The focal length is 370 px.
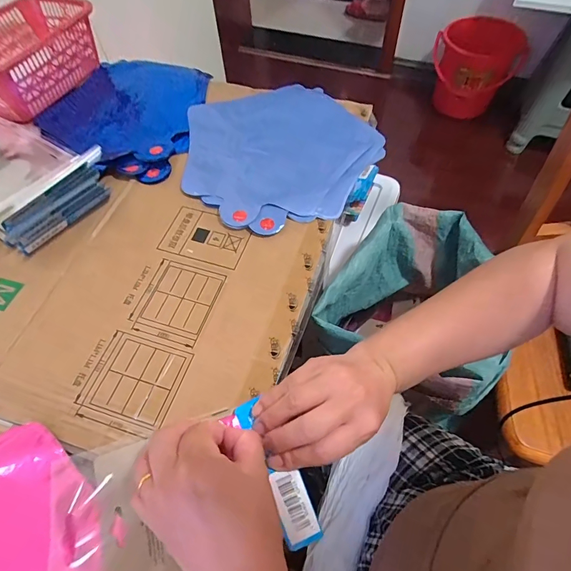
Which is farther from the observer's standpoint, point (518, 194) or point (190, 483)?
point (518, 194)

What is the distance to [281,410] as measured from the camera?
0.276 m

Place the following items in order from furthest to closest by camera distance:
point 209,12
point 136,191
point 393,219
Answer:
point 209,12 > point 393,219 > point 136,191

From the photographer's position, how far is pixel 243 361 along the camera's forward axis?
1.099ft

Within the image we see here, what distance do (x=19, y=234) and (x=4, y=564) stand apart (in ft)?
1.000

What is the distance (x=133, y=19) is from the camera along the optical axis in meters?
1.084

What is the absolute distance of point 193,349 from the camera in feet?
1.124

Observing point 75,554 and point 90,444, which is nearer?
point 75,554

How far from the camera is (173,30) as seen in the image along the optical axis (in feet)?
3.683

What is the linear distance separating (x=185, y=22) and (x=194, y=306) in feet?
3.502

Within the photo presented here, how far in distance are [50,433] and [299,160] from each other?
39.3 centimetres

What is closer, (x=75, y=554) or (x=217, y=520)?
(x=217, y=520)

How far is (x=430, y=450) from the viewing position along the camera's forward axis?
458 mm

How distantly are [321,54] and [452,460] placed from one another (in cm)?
233.7

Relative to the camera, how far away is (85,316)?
1.189ft

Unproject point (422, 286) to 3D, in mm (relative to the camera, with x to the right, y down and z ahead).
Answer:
(316, 6, 872)

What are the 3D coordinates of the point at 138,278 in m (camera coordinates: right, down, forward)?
(-0.150, -0.005, 0.387)

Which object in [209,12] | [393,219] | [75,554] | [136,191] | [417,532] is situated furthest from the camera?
[209,12]

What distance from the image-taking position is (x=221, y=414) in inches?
12.13

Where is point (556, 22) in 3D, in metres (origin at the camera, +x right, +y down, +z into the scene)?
(1.107, -1.064, 1.637)

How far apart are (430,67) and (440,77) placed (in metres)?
0.077

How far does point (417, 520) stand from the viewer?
359mm

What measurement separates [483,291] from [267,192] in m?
0.248
